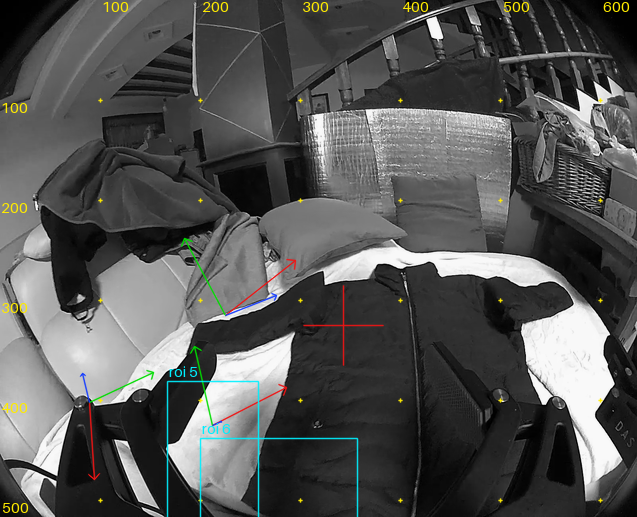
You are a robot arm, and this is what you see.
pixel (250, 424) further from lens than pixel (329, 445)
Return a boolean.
True
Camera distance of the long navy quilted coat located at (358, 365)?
Approx. 16.5 inches
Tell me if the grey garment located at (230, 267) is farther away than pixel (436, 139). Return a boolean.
False
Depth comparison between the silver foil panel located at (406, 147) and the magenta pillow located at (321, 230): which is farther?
The silver foil panel
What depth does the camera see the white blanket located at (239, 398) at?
Approx. 15.5 inches
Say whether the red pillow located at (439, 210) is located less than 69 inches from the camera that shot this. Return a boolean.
True
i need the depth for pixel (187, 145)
Approx. 153.5 inches
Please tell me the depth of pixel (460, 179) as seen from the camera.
Approx. 36.0 inches
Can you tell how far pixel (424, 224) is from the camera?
Approx. 36.0 inches
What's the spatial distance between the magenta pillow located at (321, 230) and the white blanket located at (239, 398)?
Approx. 19.2 inches
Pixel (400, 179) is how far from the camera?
Approx. 39.8 inches
